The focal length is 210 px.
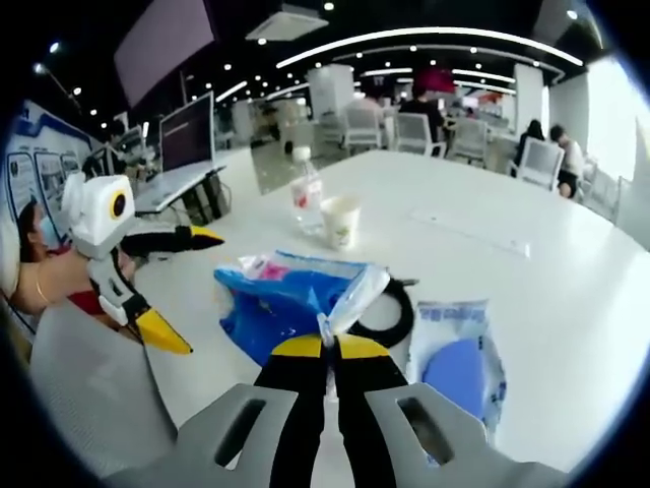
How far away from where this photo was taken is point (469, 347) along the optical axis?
189 millimetres

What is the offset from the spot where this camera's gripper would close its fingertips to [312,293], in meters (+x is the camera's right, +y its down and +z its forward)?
(-0.023, -0.020, 0.015)

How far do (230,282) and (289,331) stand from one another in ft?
0.25

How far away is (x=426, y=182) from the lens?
63.0 cm

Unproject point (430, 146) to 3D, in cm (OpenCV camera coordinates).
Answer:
(109.3, -101.0, 200.0)

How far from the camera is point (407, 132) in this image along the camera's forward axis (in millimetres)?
2091

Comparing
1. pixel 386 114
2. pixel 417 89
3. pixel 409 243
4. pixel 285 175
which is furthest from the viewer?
pixel 285 175

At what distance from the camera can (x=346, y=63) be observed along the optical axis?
13.065 ft

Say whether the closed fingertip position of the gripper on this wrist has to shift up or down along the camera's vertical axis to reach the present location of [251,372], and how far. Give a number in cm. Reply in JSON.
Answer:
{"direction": "down", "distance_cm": 10.4}

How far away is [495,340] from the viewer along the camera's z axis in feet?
0.63

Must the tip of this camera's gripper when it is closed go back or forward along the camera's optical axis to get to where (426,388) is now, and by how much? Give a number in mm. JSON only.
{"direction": "back", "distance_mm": 74}

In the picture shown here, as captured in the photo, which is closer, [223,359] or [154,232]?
[154,232]

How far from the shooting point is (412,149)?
216.4cm

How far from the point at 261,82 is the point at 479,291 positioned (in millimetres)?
5986

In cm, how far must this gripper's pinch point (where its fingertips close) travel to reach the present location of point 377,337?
12.9

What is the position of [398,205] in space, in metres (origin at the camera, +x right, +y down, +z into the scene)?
(0.173, -0.085, 0.514)

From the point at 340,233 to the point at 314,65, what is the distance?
223.84 inches

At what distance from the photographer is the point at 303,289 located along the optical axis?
15.0 centimetres

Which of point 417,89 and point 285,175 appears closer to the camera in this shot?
point 417,89

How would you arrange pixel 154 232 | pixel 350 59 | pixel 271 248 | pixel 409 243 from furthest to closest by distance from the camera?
1. pixel 350 59
2. pixel 271 248
3. pixel 409 243
4. pixel 154 232

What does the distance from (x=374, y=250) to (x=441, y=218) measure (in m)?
0.20

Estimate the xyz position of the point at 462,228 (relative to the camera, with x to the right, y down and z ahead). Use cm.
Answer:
(28.8, -2.6, 40.3)

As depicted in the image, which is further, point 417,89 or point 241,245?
point 417,89

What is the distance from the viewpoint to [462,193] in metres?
0.54

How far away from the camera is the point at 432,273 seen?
1.025 ft

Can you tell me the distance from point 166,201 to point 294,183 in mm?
334

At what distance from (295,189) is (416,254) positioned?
0.836ft
